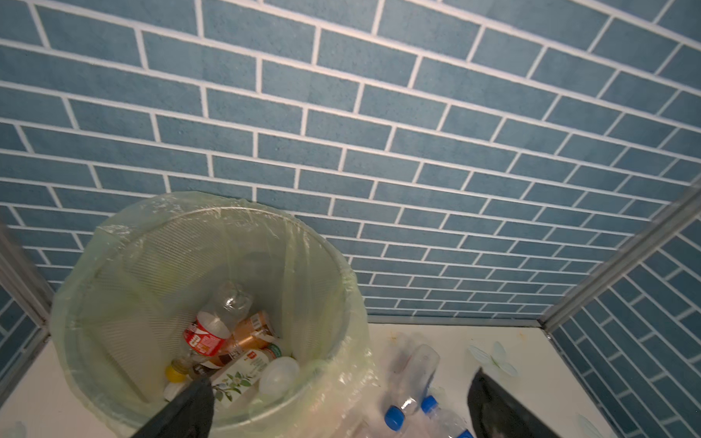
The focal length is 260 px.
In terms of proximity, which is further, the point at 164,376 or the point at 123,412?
the point at 164,376

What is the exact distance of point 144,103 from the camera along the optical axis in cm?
31.9

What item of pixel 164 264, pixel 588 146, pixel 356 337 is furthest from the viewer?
pixel 588 146

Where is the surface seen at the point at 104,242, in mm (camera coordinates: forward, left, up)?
(261, 259, -22)

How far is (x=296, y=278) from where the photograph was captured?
0.400m

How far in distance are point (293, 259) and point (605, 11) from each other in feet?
1.603

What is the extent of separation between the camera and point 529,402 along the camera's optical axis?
0.565 metres

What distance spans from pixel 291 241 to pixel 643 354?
2.666 feet

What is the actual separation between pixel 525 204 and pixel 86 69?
2.233 feet

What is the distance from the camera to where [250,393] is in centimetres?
34.2

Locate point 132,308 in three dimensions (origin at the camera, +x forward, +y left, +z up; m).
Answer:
(0.289, 0.256, -0.098)

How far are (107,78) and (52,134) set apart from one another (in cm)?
11.2

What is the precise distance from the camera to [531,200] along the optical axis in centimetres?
50.5

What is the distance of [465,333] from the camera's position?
66.6cm

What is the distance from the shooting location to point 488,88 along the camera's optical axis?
0.371 m

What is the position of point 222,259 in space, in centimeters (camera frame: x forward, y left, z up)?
(39.4, 19.9, -5.9)

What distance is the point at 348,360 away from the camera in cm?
23.4

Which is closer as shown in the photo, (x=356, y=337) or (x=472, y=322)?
(x=356, y=337)

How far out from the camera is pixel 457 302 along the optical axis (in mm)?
679

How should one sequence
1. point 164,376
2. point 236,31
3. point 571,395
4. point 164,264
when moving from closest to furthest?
point 236,31 → point 164,264 → point 164,376 → point 571,395

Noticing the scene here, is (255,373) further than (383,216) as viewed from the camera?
No

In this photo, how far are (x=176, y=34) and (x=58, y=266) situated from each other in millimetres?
449

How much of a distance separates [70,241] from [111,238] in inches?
10.10
